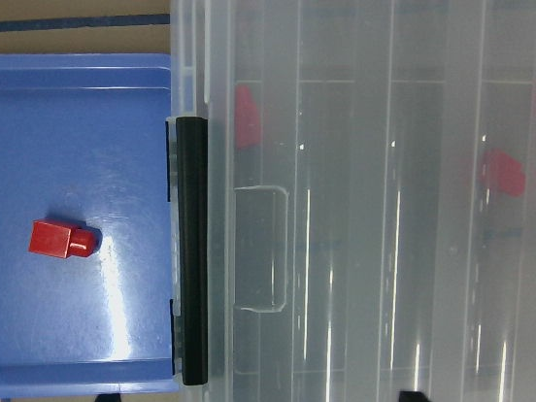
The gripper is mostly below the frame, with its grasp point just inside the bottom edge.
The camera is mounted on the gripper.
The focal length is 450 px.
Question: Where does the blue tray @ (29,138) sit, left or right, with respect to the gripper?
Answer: The answer is left.

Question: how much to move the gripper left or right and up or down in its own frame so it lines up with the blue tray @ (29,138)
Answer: The gripper should go 21.1 cm left and 12.3 cm up.

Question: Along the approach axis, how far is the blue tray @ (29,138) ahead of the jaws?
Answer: About 30.4 cm, forward only.

